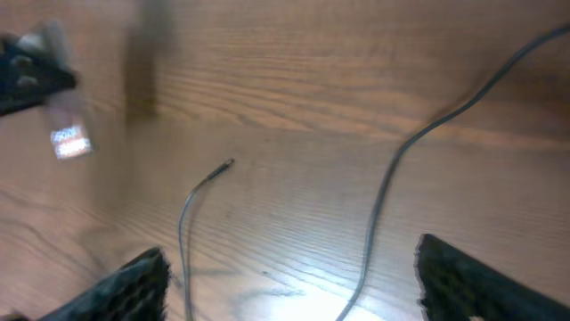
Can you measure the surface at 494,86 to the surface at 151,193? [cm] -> about 43.2 cm
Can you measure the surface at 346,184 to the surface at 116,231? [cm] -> about 35.8 cm
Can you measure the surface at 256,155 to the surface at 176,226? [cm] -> about 15.2 cm
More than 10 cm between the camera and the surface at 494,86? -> yes
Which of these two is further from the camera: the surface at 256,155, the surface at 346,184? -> the surface at 256,155
